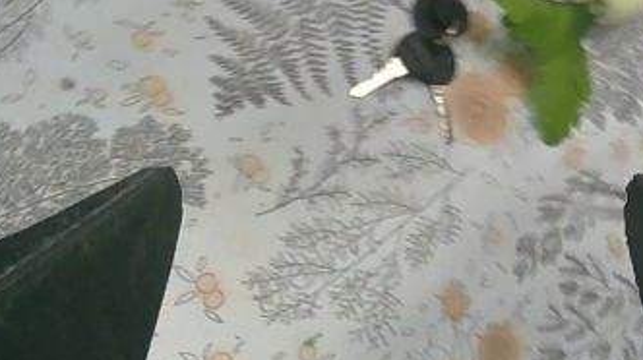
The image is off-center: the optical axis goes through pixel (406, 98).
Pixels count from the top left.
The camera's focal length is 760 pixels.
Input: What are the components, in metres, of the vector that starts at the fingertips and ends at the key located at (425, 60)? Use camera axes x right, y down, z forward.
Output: (0.012, -0.039, 0.292)
